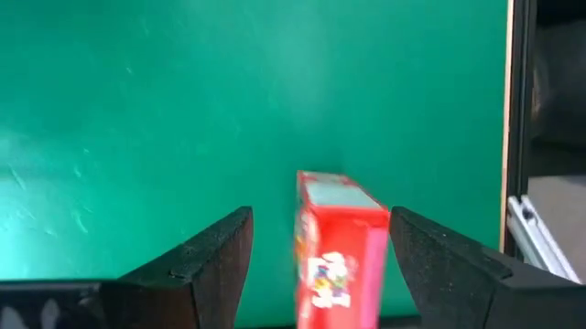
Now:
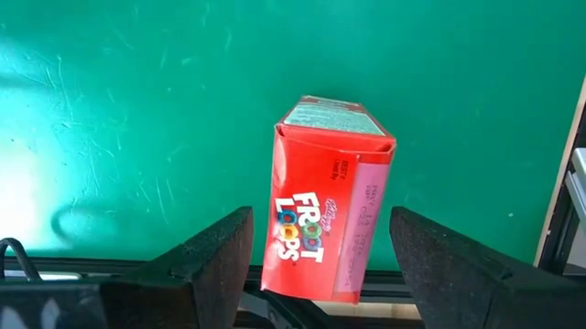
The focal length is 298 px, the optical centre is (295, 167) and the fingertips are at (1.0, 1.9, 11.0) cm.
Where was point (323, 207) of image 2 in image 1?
[346, 263]
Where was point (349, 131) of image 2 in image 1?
[358, 206]
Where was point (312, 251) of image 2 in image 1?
[340, 298]
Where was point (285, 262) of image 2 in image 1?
[320, 310]
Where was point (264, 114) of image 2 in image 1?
[267, 187]
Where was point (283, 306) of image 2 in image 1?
out of view
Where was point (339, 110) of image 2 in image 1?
[338, 186]
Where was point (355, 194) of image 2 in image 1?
[368, 251]
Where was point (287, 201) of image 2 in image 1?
[319, 260]
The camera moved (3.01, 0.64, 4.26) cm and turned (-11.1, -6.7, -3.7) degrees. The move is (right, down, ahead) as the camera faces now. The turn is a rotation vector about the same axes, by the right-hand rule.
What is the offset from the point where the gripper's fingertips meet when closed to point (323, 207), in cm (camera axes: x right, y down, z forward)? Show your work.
Match in image 1: (346, 263)
Lens distortion: small
Without the rotation = (346, 263) rotated by (11.1, 6.7, 3.7) degrees = (375, 208)
Shift in x = 375 - 323 = 52 px
Pixels from centre = 375 - 295 = 80 px
Depth = (focal length × move right - pixels from centre × move ahead) / shift = (298 × 3.01 - 80 × 4.26) / 52 = (896.98 - 340.8) / 52 = 556.18 / 52 = 10.7 cm
Right of the camera = (x - centre x) × depth / focal length = (323 - 295) × 10.7 / 298 = 1.0 cm
Down from the camera = (y - centre y) × depth / focal length = (207 - 167) × 10.7 / 298 = 1.4 cm
From the fingertips = (right, down, depth) - fingertips = (1.0, 1.4, 10.7) - (1.0, 1.9, 11.0) = (0.0, -0.5, -0.3) cm
Between the fingers? yes
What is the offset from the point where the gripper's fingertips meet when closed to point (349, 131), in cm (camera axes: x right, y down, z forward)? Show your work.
Match in image 1: (358, 206)
Lens distortion: small
Without the rotation = (358, 206) rotated by (11.1, 6.7, 3.7) degrees = (394, 154)
Shift in x = 394 - 349 = 45 px
Pixels from centre = 394 - 295 = 99 px
Depth = (focal length × move right - pixels from centre × move ahead) / shift = (298 × 3.01 - 99 × 4.26) / 45 = (896.98 - 421.74) / 45 = 475.24 / 45 = 10.6 cm
Right of the camera = (x - centre x) × depth / focal length = (349 - 295) × 10.6 / 298 = 1.9 cm
Down from the camera = (y - centre y) × depth / focal length = (131 - 167) × 10.6 / 298 = -1.3 cm
From the fingertips = (right, down, depth) - fingertips = (1.9, -1.3, 10.6) - (1.0, 1.9, 11.0) = (0.9, -3.2, -0.4) cm
Between the fingers? no
